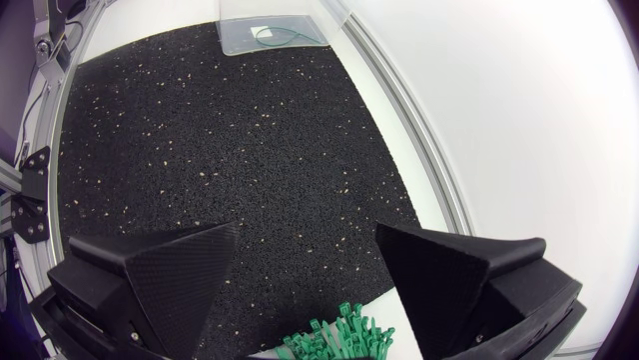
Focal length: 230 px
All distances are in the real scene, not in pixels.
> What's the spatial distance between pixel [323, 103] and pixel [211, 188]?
232 millimeters
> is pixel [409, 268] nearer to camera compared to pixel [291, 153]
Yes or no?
yes
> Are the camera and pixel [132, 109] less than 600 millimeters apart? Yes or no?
yes
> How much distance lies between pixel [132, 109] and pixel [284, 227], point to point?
311 millimeters
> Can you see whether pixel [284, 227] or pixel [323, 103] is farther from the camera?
pixel [323, 103]
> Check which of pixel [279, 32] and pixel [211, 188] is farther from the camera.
pixel [279, 32]
